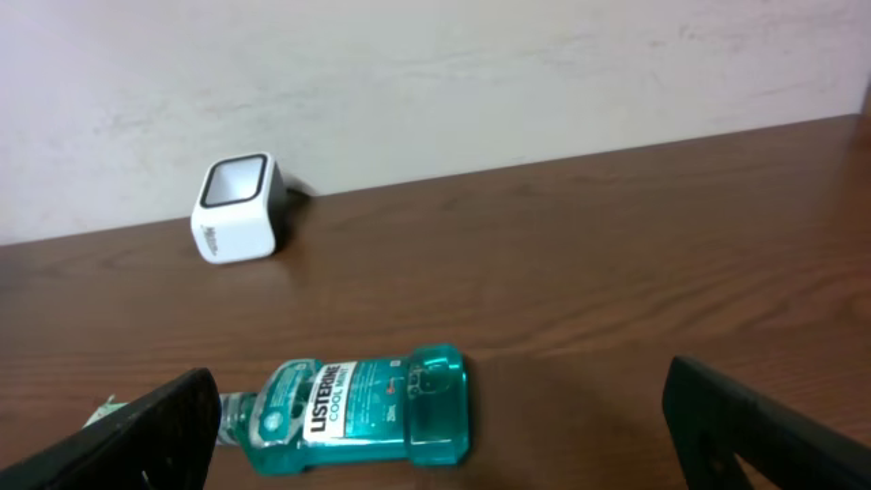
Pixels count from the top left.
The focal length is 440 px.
**Question:** Relative move from jaws to the mouthwash bottle?
**Answer:** left by 3.1 cm, down by 11.9 cm, forward by 11.7 cm

**Question:** How far are the gripper fingertips from the white cube-shaped scanner?
**Answer:** about 43.4 cm

